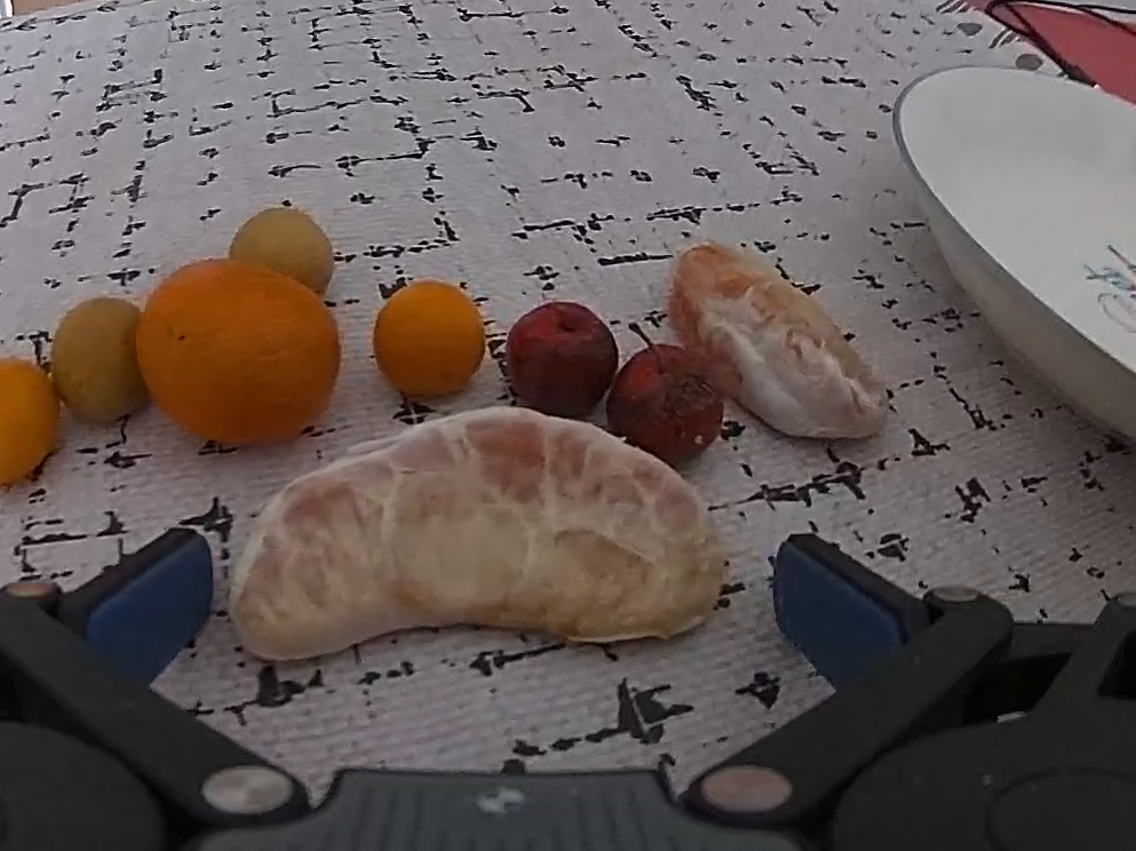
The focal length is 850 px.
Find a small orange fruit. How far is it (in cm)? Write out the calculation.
Position in the image: (427, 332)
Edge pixels: (429, 281), (429, 398)
Span in pixels = 398 - 281 = 117 px
Physical span ≈ 2.5 cm
Depth = focal length * physical span / span in pixels = 850 * 2.5 / 117 = 18.2 cm
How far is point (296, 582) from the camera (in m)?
0.14
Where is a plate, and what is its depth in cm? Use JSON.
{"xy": [1050, 187], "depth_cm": 25.8}
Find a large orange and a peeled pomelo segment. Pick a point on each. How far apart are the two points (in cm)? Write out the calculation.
Large orange: pixel (236, 347), depth ≈ 15.7 cm
Peeled pomelo segment: pixel (497, 517), depth ≈ 14.8 cm
Offset across the image ≈ 5.8 cm
Depth offset = 15.7 - 14.8 = 0.9 cm
Distance = sqrt(offset across the image^2 + depth offset^2) = sqrt(5.8^2 + 0.9^2) = 5.9 cm
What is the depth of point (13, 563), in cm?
14.8
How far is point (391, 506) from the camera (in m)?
0.15
